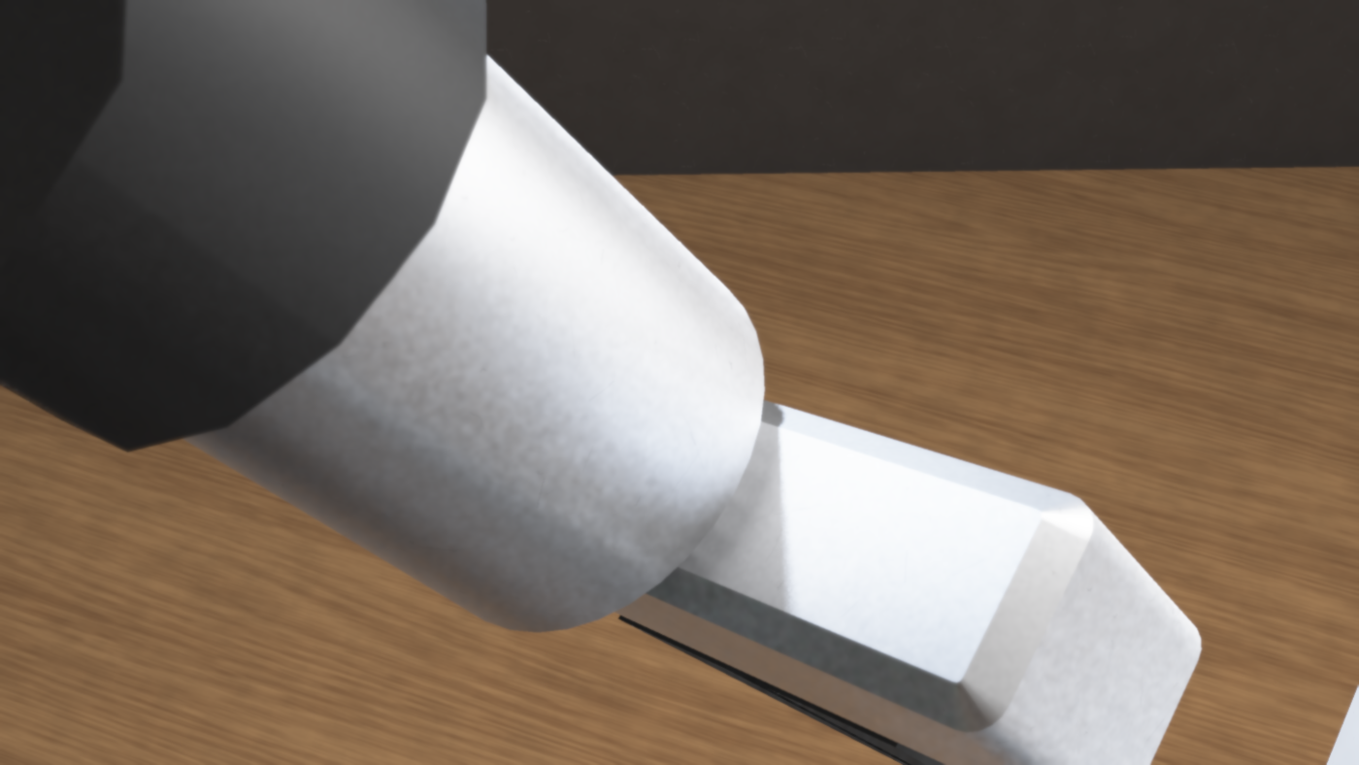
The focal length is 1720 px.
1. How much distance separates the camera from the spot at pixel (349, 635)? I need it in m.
around 2.02 m
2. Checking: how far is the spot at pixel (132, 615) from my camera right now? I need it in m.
around 2.04 m
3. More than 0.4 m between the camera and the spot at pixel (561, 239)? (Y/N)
N
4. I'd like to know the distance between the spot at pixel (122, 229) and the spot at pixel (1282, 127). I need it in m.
around 2.91 m
